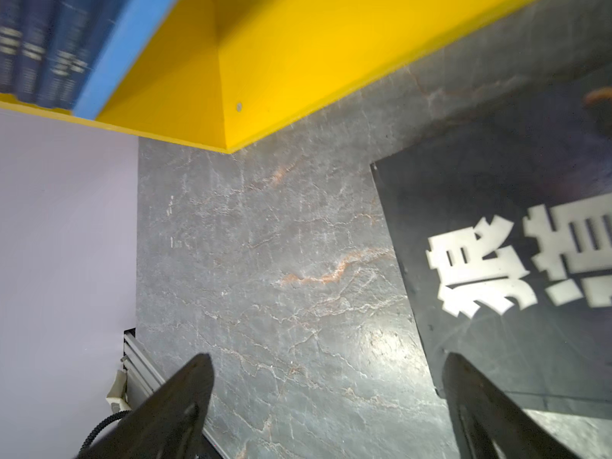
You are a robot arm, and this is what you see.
How far does the black book seen at (552, 190) sit from the gripper fingertips?

13.4 cm

